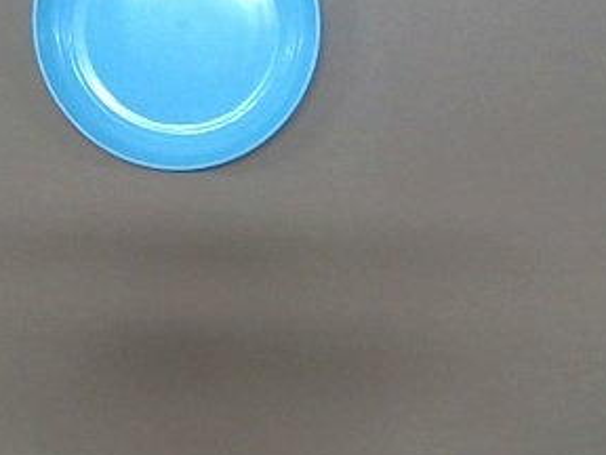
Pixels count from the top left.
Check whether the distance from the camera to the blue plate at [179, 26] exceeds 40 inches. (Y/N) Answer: N
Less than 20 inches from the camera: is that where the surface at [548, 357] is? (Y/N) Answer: N
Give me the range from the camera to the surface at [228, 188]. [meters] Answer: 0.599 meters
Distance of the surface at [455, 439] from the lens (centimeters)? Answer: 65.2 centimeters
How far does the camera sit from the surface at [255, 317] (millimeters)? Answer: 620 millimeters
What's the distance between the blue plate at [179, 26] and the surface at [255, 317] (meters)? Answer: 0.222 meters
